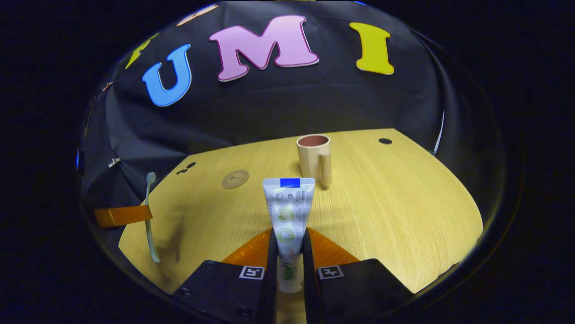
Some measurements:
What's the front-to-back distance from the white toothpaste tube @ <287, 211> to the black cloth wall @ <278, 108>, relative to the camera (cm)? 41.3 cm
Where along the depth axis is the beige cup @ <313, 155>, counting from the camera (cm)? 30.5 cm
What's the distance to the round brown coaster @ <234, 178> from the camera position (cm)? 43.2 cm
